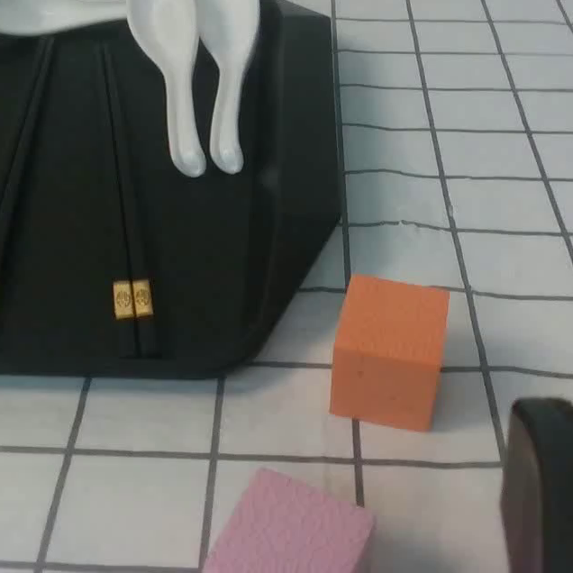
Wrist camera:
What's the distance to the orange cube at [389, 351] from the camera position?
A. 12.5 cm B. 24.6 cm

B.

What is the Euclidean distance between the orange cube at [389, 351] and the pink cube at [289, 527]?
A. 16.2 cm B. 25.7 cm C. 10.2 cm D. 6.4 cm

D.

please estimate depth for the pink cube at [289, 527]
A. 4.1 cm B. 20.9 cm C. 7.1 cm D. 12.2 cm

B.

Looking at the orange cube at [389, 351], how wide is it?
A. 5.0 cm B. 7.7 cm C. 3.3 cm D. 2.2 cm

C.

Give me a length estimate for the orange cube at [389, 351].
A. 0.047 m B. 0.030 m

A.

